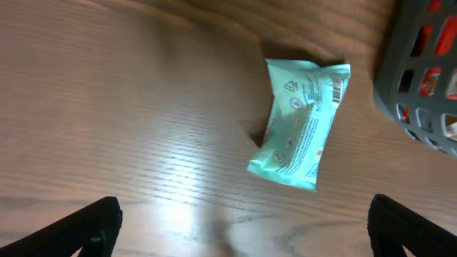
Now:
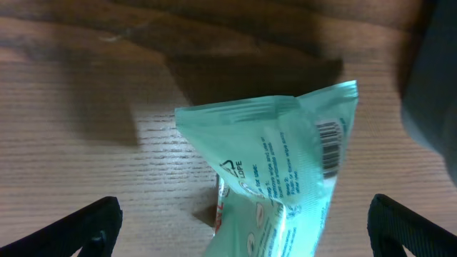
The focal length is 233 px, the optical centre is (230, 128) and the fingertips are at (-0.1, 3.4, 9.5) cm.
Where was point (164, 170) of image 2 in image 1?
[241, 102]
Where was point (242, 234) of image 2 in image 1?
[283, 138]
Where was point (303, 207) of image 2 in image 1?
[323, 109]
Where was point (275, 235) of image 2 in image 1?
[308, 120]
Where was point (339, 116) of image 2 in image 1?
[341, 77]
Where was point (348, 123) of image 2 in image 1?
[345, 83]
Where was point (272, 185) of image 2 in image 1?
[310, 94]
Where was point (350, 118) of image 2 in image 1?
[345, 81]
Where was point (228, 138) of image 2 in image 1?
[291, 73]
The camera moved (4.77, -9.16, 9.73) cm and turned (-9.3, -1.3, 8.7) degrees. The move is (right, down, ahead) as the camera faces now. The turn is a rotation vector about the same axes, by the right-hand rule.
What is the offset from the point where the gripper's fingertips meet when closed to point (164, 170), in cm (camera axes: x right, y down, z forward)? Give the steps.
Match in image 1: (241, 102)
Lens distortion: small
Corrected for the turn = (241, 102) rotated by (9.3, 1.3, -8.7) degrees = (240, 61)
Disparity in y = 61 - 170 = -109 px
Pixels from centre = 61 - 128 = -67 px
Depth = (focal length · move down - pixels from centre · move ahead) / disparity = (233 · (-9.16) - (-67) · 9.73) / (-109) = (-2134.28 - (-651.91)) / (-109) = -1482.37 / (-109) = 13.6 cm
Right of the camera = (x - centre x) · depth / focal length = (164 - 230) · 13.6 / 233 = -3.9 cm
Down from the camera = (y - centre y) · depth / focal length = (170 - 128) · 13.6 / 233 = 2.5 cm
Offset = (right, down, depth) - fingertips = (-3.9, 2.5, 13.6) - (-0.1, 3.4, 9.5) = (-3.8, -0.9, 4.1) cm
Between the fingers? no
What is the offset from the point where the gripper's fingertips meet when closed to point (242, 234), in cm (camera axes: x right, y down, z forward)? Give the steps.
Match in image 1: (283, 138)
Lens distortion: small
Corrected for the turn = (283, 138) rotated by (9.3, 1.3, -8.7) degrees = (287, 91)
Disparity in y = 91 - 234 = -143 px
Pixels from centre = 91 - 128 = -37 px
Depth = (focal length · move down - pixels from centre · move ahead) / disparity = (233 · (-9.16) - (-37) · 9.73) / (-143) = (-2134.28 - (-360.01)) / (-143) = -1774.27 / (-143) = 12.4 cm
Right of the camera = (x - centre x) · depth / focal length = (242 - 230) · 12.4 / 233 = 0.6 cm
Down from the camera = (y - centre y) · depth / focal length = (234 - 128) · 12.4 / 233 = 5.6 cm
Offset = (right, down, depth) - fingertips = (0.6, 5.6, 12.4) - (-0.1, 3.4, 9.5) = (0.7, 2.2, 2.9) cm
Between the fingers? no
